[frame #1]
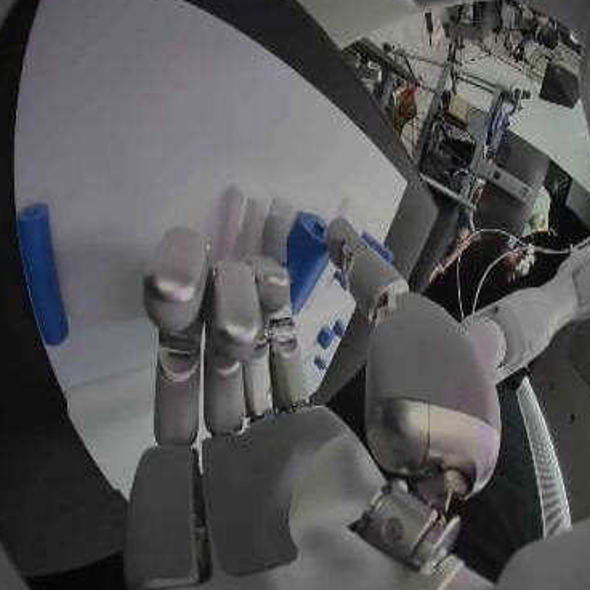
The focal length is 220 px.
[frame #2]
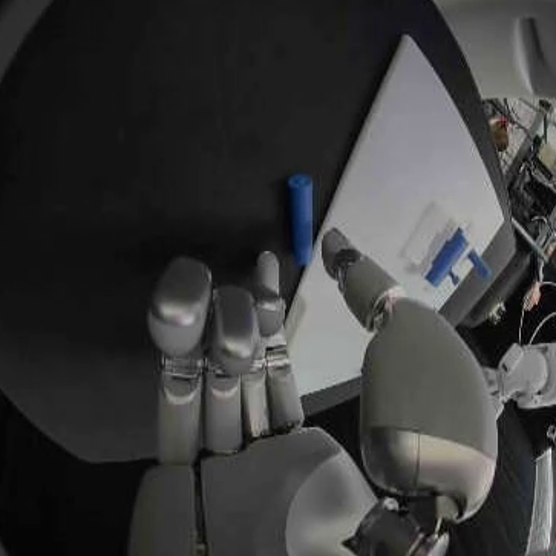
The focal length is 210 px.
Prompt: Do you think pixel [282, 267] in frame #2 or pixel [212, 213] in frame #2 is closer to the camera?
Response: Pixel [212, 213] in frame #2.

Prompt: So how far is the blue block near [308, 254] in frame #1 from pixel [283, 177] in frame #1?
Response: Around 1.8 inches.

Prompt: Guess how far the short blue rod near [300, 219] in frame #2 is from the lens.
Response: Around 5.0 inches.

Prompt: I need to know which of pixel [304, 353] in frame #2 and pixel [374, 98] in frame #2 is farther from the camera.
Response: Pixel [304, 353] in frame #2.

